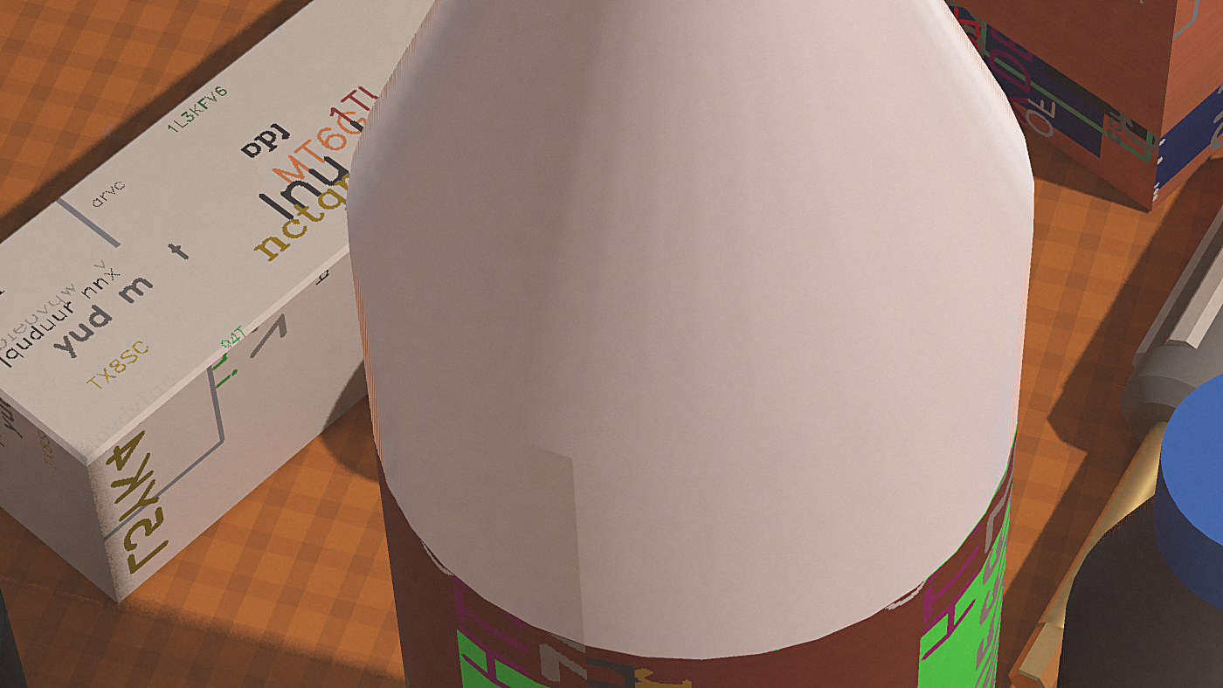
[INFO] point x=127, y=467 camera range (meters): 0.61
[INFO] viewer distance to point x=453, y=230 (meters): 0.42
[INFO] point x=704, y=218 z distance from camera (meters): 0.40
